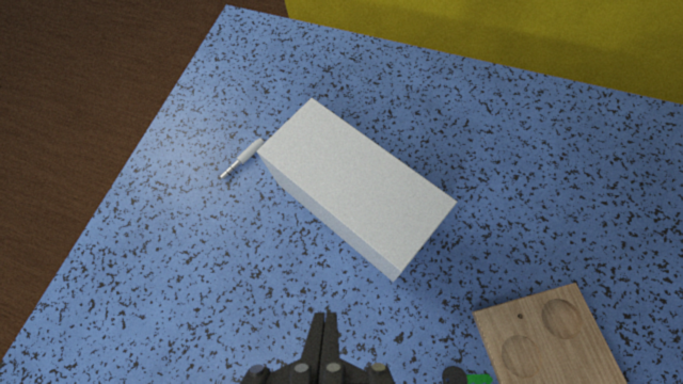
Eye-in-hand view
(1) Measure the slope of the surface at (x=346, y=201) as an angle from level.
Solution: 0°
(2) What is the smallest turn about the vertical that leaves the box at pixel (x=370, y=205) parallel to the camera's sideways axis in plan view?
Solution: 41°
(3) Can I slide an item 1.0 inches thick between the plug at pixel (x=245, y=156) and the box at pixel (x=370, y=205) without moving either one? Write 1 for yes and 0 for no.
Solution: 1
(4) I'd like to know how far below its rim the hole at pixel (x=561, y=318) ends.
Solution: 0.3 inches
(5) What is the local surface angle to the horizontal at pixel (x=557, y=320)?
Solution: 0°
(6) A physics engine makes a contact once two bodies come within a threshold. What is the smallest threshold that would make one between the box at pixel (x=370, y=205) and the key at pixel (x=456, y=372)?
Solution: 3.6 inches
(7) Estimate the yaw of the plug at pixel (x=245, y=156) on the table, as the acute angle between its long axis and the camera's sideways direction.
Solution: 48°
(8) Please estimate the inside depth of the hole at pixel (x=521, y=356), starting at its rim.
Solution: 0.2 inches
